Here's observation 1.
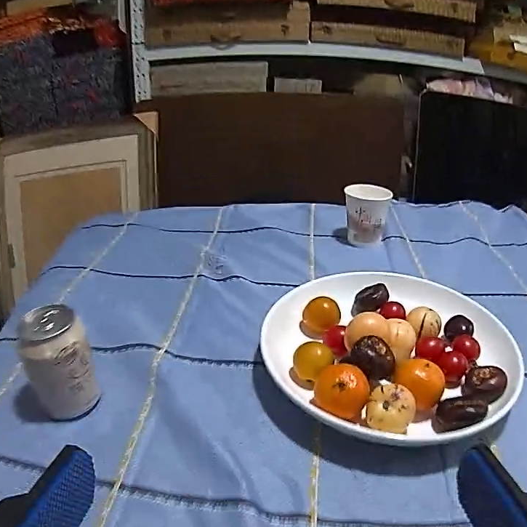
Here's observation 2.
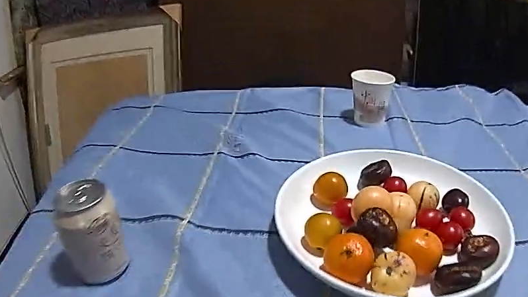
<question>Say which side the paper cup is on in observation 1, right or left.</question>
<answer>Right.</answer>
